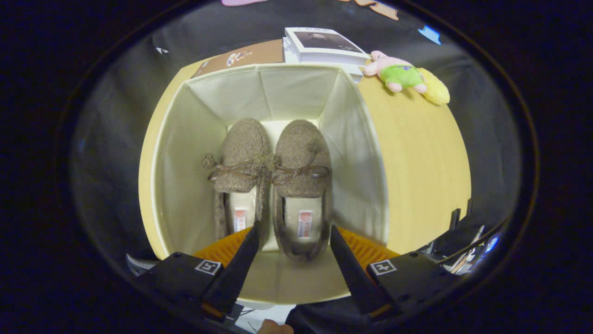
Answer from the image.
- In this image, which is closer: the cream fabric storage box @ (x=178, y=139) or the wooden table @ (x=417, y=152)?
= cream fabric storage box
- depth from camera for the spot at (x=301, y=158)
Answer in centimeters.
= 18.8
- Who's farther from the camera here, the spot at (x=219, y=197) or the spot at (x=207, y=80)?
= spot at (x=219, y=197)
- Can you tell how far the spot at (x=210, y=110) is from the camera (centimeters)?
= 18.8
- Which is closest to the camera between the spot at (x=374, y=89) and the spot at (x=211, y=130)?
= spot at (x=211, y=130)
